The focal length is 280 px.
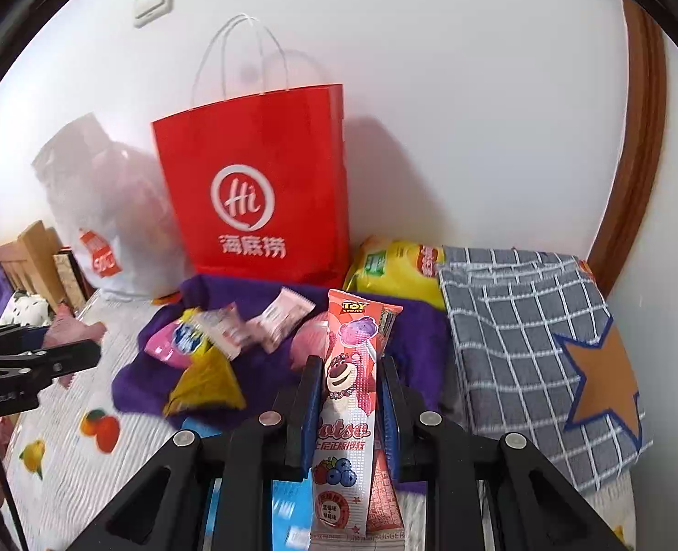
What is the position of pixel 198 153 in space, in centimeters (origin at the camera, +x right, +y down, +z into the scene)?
(-16.0, -14.1, 27.4)

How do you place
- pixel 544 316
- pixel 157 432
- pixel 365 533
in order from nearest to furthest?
pixel 365 533 < pixel 157 432 < pixel 544 316

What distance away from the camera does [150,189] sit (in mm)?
352

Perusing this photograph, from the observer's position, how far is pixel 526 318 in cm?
29.9

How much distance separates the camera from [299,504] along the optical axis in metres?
0.142

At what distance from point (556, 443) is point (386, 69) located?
472mm

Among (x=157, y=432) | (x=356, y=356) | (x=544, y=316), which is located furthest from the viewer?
(x=544, y=316)

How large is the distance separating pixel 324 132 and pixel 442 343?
247 mm

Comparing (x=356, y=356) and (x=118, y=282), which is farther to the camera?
(x=118, y=282)

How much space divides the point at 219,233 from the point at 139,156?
0.929 feet

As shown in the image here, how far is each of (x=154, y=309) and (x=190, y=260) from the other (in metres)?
0.101

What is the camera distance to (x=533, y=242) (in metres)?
0.397

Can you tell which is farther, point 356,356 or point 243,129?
point 243,129

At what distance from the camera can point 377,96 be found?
319 mm

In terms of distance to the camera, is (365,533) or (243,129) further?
(243,129)

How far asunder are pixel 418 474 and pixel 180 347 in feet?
0.907

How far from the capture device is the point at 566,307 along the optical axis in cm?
28.4

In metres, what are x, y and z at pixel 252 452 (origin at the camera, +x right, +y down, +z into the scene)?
(-0.022, 0.044, 0.058)

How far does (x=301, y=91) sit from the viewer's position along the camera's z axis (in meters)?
0.217

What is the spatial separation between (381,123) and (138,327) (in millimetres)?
461

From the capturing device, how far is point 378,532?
6.1 centimetres

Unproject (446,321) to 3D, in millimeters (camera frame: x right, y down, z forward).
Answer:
(128, 55, 318)

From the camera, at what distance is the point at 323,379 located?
9.8 centimetres
